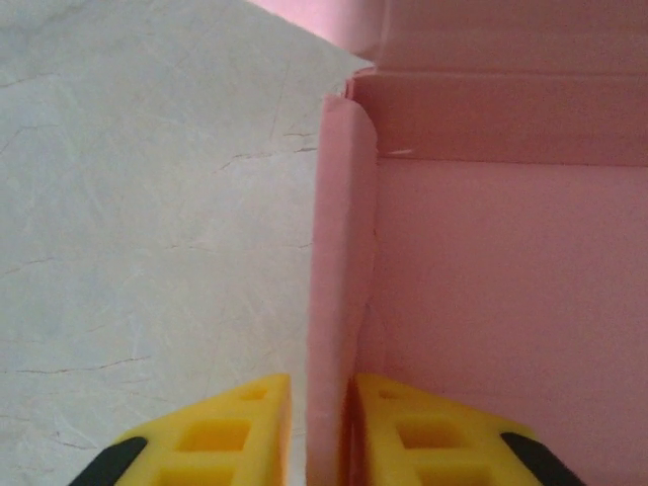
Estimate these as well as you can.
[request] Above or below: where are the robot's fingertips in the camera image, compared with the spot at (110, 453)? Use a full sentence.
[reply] In the camera image, the robot's fingertips are above the spot at (110, 453).
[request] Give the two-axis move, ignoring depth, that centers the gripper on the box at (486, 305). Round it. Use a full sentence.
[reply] Aiming the tool tip at the box at (486, 305) without moving forward requires 4 cm to the right and 1 cm up.
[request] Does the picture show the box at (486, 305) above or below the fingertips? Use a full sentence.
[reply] In the picture, the box at (486, 305) is above the fingertips.
